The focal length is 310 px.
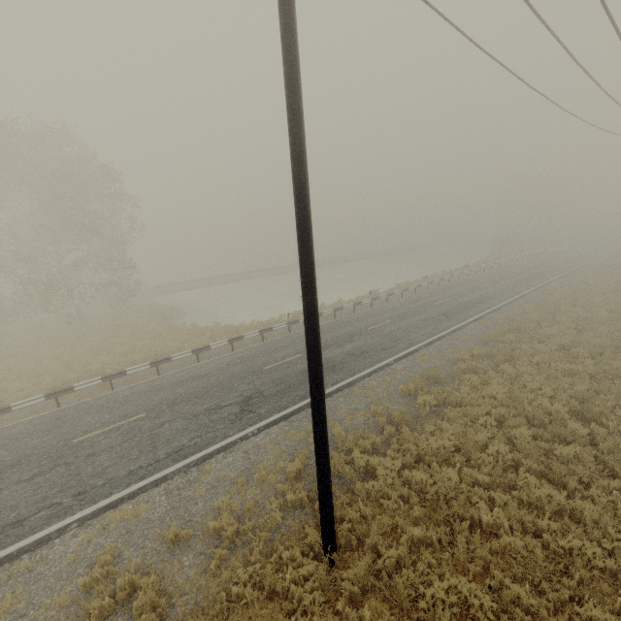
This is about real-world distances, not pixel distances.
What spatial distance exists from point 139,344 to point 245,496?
16.0m

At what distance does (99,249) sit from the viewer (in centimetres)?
2912

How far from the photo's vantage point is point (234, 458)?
9305mm

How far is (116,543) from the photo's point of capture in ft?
22.9

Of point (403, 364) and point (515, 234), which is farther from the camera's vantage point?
point (515, 234)

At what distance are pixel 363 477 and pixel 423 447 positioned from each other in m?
1.98

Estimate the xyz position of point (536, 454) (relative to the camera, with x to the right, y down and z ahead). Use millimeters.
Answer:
(5926, 3785, 8156)

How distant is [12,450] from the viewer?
10211 mm

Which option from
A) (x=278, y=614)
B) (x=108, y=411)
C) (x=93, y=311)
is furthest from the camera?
(x=93, y=311)

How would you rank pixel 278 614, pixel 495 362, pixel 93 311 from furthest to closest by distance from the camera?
pixel 93 311 → pixel 495 362 → pixel 278 614

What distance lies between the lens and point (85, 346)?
21219 millimetres

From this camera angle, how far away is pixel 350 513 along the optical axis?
7152mm

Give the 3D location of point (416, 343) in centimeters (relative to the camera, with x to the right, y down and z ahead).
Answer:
(563, 177, 1645)

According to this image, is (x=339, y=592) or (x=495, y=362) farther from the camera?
(x=495, y=362)

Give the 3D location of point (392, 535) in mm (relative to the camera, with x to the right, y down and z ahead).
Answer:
(1800, 4931, 6816)

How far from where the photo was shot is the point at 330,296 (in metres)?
33.9

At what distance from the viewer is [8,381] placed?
1572 centimetres

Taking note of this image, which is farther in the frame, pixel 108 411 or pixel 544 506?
pixel 108 411

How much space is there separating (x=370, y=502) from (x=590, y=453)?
606 cm

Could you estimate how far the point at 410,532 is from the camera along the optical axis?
6559 millimetres

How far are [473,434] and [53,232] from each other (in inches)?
1261

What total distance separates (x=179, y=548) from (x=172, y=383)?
839 cm
